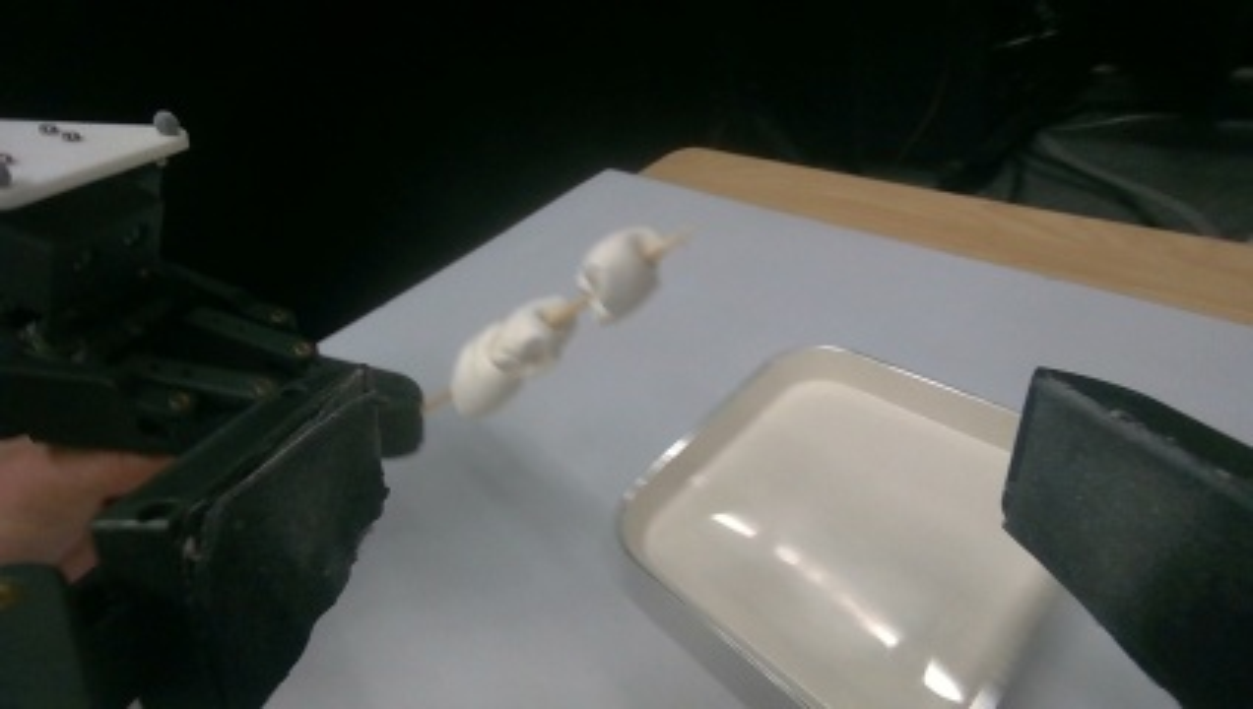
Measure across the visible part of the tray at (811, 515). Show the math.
Physical size ≈ 15.3 cm
Opposite edges: (725, 402), (1018, 655)
Apparent size = √((1018 − 725)² + (655 − 402)²) = 387 px
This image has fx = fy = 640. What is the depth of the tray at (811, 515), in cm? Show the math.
Depth = focal length × physical size ÷ apparent size = 640 × 15.3 ÷ 387 = 25.3 cm
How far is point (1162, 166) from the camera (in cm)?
145.3
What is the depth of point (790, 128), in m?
1.529
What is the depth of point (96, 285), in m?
0.197
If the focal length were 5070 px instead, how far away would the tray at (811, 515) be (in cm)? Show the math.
Depth = focal length × physical size ÷ apparent size = 5070 × 15.3 ÷ 387 = 200.4 cm
